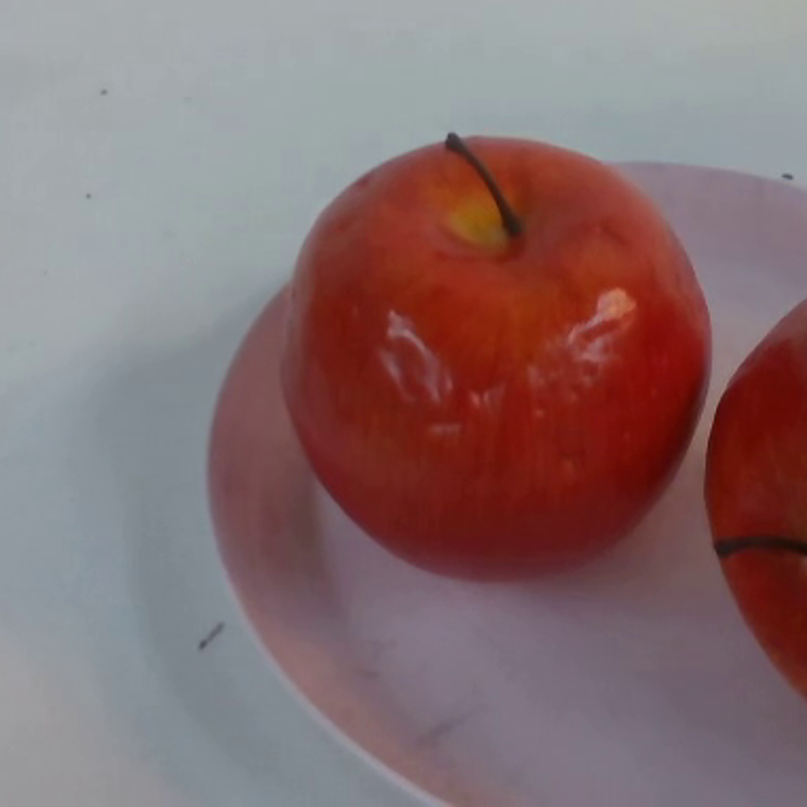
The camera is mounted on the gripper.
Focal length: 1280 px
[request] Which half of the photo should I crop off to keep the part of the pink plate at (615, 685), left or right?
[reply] left
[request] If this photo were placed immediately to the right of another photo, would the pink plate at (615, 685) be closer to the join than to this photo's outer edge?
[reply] no
